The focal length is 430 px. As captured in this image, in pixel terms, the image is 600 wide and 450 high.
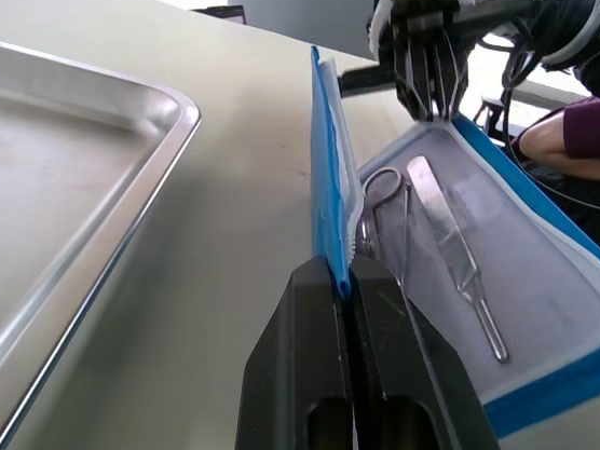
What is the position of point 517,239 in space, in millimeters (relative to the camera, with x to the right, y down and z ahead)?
(71, 5, 139)

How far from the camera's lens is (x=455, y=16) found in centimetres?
22.0

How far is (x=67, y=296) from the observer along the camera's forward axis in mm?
132

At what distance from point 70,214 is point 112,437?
10.7 cm

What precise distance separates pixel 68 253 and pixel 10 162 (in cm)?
8.3

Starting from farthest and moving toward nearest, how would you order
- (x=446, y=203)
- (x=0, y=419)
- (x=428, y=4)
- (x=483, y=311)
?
1. (x=428, y=4)
2. (x=446, y=203)
3. (x=483, y=311)
4. (x=0, y=419)

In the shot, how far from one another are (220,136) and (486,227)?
0.186 meters

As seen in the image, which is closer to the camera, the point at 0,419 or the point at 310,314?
the point at 310,314

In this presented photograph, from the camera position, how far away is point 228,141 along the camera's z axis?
0.279 meters

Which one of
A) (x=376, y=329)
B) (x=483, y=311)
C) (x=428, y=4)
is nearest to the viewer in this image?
(x=376, y=329)

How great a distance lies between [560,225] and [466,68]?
0.109 metres

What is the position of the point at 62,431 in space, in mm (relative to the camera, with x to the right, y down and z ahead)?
(-63, 55, 111)

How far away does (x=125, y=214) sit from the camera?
0.558ft

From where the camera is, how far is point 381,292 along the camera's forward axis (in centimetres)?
7.4

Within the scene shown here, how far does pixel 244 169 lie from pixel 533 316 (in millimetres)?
176

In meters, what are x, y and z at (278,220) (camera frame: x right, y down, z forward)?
(-0.011, -0.002, 0.220)

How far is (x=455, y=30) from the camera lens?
21.9 centimetres

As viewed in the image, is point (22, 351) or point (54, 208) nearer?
point (22, 351)

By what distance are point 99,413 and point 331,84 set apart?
135mm

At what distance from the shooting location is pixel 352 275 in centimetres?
8.0

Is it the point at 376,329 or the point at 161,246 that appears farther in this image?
the point at 161,246

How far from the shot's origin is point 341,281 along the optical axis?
3.10 inches

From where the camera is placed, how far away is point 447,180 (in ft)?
0.601
